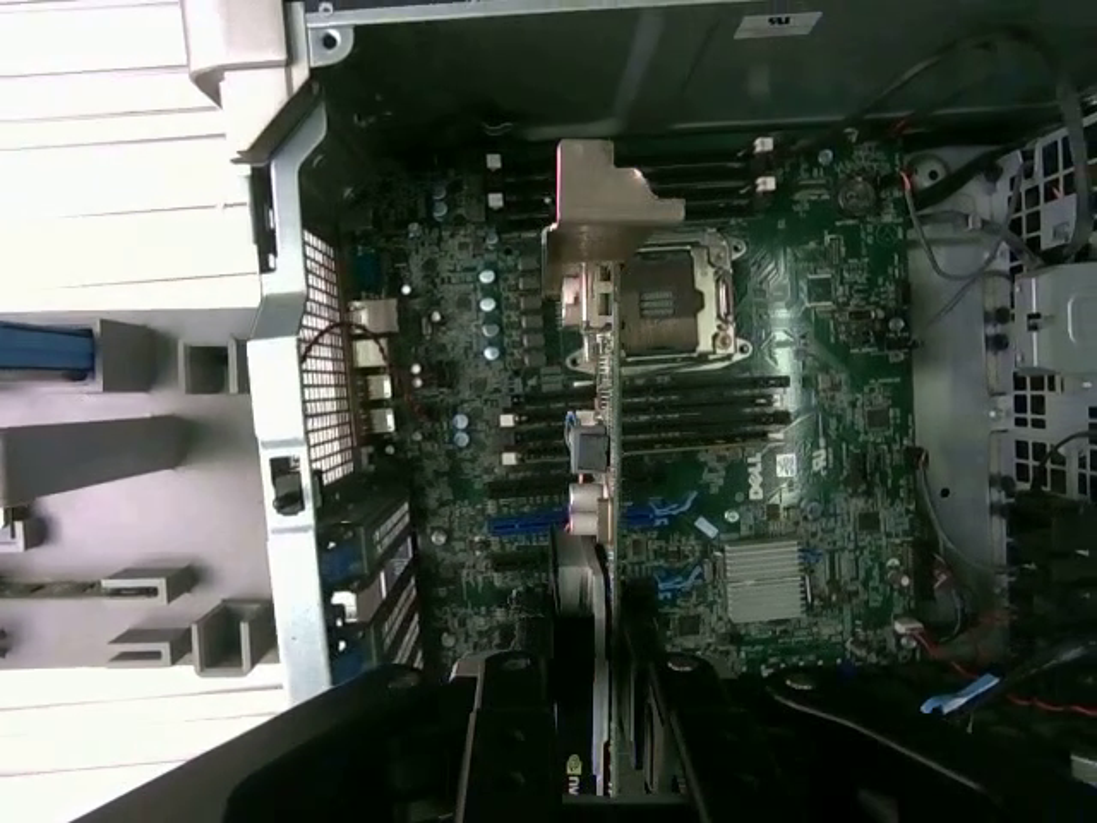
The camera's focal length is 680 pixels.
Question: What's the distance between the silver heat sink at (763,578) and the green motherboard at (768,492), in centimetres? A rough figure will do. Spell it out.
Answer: Five centimetres.

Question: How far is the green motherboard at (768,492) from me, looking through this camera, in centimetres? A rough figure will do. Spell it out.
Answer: Thirty-eight centimetres.

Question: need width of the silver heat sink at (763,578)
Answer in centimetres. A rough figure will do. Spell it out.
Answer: Four centimetres.

